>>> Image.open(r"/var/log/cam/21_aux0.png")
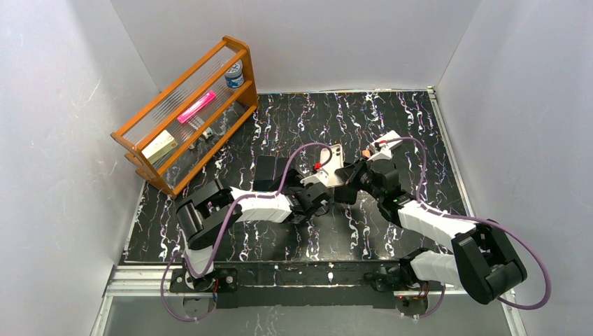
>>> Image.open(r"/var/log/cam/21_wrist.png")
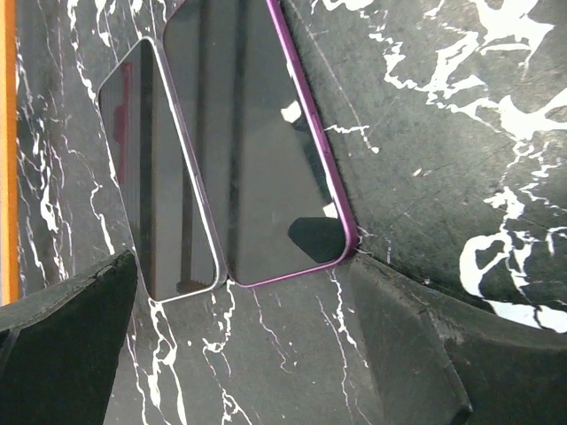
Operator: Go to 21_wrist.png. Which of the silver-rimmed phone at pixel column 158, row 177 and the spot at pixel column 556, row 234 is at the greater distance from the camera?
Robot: silver-rimmed phone at pixel column 158, row 177
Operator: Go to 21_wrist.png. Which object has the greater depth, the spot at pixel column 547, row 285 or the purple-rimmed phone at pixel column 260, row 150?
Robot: purple-rimmed phone at pixel column 260, row 150
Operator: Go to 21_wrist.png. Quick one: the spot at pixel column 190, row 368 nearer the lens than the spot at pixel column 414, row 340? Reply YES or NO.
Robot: NO
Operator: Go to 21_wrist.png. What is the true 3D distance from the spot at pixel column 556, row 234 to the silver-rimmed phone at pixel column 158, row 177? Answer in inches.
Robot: 7.5
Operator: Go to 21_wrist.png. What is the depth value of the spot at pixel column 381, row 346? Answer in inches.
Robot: 4.6
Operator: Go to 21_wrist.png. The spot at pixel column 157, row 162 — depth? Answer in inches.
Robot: 8.9
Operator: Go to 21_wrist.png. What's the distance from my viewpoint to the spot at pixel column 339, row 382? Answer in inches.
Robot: 6.4
